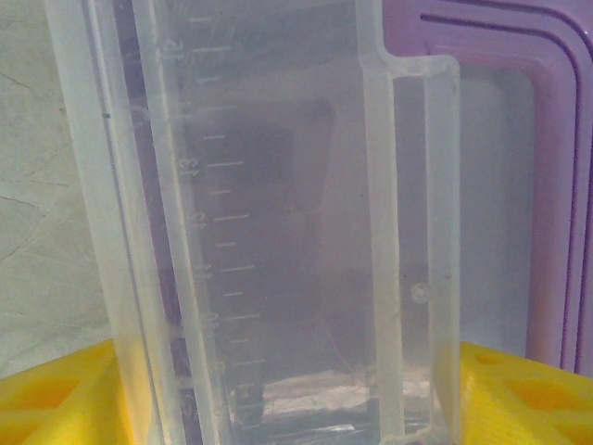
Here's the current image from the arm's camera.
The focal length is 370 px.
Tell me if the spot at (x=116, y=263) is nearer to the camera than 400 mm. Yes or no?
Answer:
yes
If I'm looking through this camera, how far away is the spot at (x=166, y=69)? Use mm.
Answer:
Maybe 177 mm.
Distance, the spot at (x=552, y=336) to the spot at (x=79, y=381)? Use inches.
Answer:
11.8 in or so.
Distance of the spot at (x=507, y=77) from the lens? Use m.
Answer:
It's roughly 0.224 m from the lens.
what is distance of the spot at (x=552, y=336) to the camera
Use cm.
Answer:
It's about 25.8 cm away.
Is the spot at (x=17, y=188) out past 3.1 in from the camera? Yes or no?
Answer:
yes
